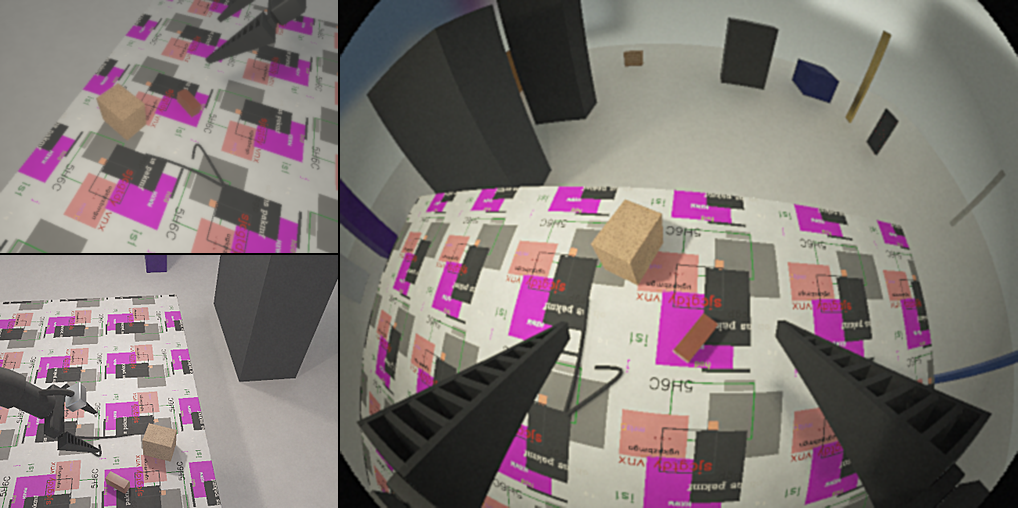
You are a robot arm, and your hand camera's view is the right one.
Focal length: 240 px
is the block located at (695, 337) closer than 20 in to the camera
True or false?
true
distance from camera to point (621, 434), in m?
0.265 m
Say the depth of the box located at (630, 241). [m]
0.314 m
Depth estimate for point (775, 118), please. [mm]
1879 mm
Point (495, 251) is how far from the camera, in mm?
390 mm
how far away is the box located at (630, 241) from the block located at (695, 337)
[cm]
15.2 cm
